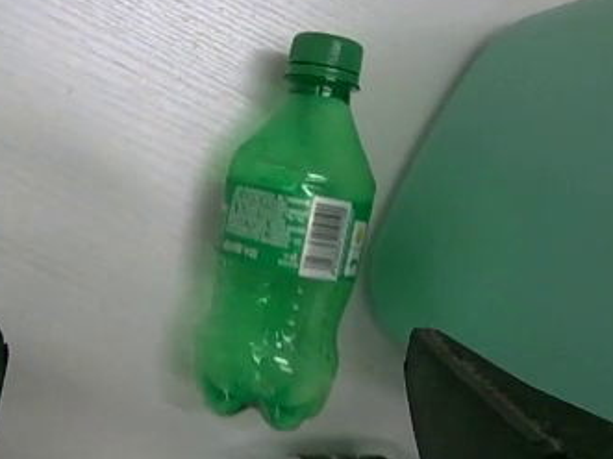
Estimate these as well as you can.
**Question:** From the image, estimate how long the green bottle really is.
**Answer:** I'd say 15.2 centimeters.

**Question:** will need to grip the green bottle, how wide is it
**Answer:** Just about 5.6 centimeters.

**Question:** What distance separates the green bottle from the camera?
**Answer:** Estimated at 27.6 centimeters.

